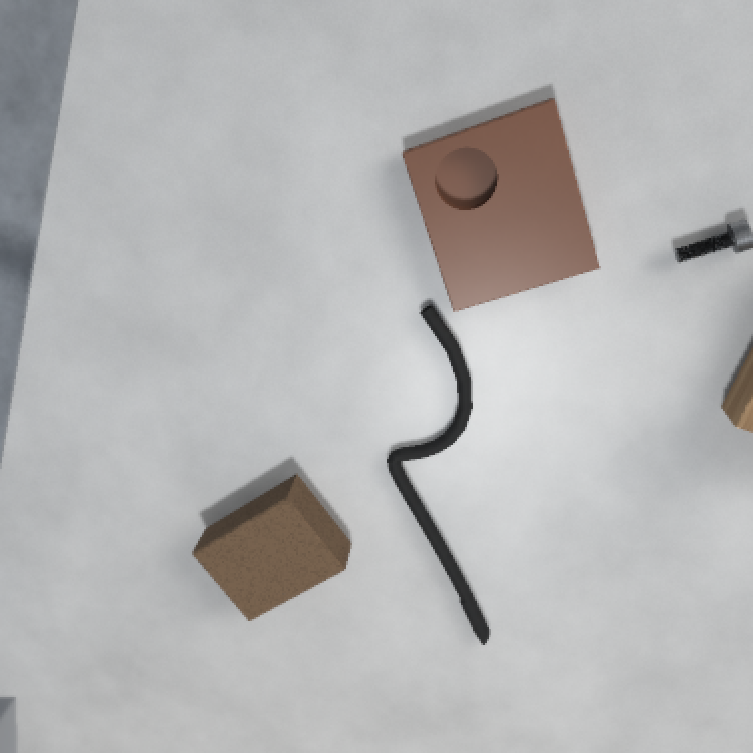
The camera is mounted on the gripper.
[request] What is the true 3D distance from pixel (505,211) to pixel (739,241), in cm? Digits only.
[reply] 8
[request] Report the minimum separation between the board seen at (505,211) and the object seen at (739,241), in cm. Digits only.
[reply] 3
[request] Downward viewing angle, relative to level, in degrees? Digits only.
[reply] 68
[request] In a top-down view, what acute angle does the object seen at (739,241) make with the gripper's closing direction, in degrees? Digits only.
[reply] 23
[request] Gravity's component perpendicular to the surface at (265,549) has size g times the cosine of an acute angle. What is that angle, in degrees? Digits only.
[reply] 0
